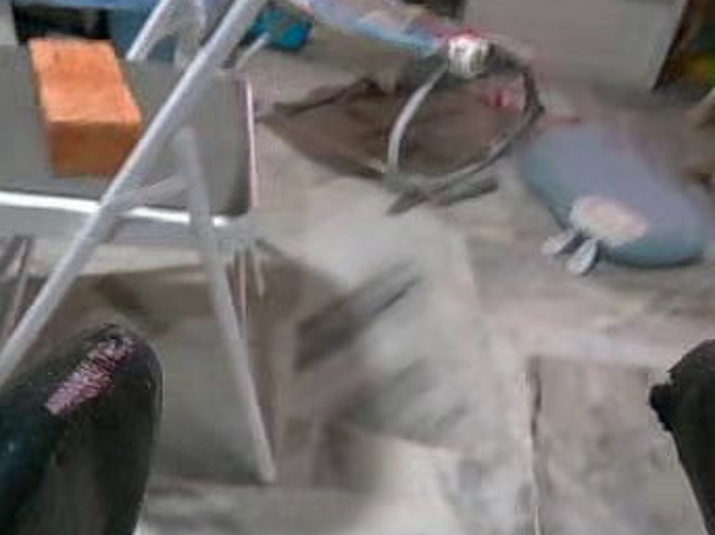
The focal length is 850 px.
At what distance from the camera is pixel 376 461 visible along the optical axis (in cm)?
113.1

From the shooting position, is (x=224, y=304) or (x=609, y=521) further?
(x=609, y=521)

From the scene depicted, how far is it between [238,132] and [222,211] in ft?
0.561

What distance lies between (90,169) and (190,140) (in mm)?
136

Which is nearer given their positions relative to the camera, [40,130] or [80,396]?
[80,396]

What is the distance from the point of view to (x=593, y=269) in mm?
1608

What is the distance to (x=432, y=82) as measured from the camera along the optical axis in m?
1.602

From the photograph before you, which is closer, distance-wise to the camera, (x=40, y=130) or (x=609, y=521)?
(x=40, y=130)

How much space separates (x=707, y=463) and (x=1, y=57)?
108.4cm

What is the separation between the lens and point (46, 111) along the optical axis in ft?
2.747

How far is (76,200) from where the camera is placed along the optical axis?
82.3 centimetres

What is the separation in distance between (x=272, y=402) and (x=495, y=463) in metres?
0.322

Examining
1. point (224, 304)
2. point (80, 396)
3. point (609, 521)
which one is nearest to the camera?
point (80, 396)

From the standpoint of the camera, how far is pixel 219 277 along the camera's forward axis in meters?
0.869

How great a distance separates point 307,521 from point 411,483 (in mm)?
156

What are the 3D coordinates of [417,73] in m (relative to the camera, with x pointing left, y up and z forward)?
(-0.110, 0.352, 1.590)

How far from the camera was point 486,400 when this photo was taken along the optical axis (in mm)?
1261

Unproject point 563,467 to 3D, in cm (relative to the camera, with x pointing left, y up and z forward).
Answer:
(-28.6, -27.8, 117.0)

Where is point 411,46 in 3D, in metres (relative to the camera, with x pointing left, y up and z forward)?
(-0.093, 0.382, 1.514)

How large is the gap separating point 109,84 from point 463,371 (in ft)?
2.239

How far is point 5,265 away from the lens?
4.342 feet

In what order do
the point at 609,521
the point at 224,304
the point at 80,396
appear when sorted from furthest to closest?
1. the point at 609,521
2. the point at 224,304
3. the point at 80,396

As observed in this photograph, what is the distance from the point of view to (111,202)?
798 millimetres
